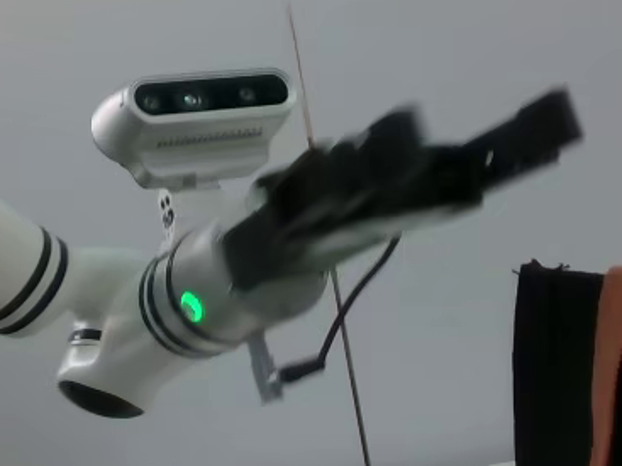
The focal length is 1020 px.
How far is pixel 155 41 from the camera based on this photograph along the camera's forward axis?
765mm

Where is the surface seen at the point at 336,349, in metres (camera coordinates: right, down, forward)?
(0.020, 0.091, 0.799)

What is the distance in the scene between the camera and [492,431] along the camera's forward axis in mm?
814

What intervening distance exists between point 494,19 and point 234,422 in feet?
1.219

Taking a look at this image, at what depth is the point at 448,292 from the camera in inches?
31.56

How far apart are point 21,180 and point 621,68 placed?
0.468 metres

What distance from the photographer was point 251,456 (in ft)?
2.619

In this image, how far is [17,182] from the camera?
0.756 m

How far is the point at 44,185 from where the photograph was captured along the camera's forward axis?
759 mm

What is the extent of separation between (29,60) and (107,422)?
27.9 centimetres

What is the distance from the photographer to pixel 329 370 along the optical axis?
0.799 metres

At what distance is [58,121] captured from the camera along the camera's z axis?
759 mm

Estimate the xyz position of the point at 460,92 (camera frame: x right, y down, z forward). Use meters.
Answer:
(0.116, -0.109, 0.795)

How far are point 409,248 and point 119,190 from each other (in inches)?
8.89

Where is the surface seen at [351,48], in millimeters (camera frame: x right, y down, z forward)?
(31, -142, 783)

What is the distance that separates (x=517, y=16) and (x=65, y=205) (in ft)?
1.233

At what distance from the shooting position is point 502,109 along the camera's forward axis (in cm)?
80.0

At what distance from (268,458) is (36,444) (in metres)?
0.177
